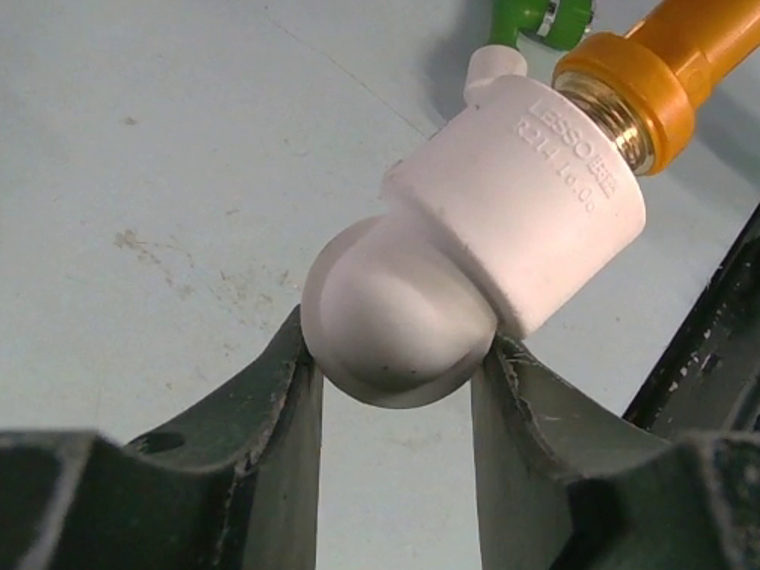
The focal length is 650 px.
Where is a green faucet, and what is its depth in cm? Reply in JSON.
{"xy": [550, 15], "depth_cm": 43.9}
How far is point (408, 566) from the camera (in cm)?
32.0
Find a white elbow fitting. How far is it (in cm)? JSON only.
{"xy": [515, 202], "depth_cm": 10.1}
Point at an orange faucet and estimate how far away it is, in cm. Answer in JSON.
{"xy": [638, 75], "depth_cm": 10.9}
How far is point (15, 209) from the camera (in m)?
0.328
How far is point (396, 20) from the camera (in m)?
0.438
